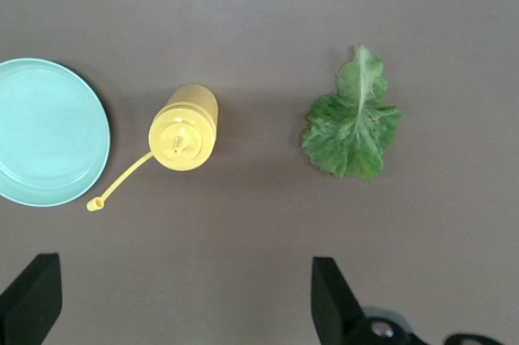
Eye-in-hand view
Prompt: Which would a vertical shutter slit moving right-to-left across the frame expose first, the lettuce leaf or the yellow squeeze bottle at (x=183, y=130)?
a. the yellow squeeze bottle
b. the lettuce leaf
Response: b

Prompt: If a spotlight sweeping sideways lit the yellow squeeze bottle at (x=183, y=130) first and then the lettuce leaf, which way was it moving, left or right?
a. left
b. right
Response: b

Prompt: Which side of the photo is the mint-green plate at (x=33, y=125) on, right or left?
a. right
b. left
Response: b

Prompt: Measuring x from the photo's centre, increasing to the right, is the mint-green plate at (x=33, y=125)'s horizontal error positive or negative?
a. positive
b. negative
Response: b

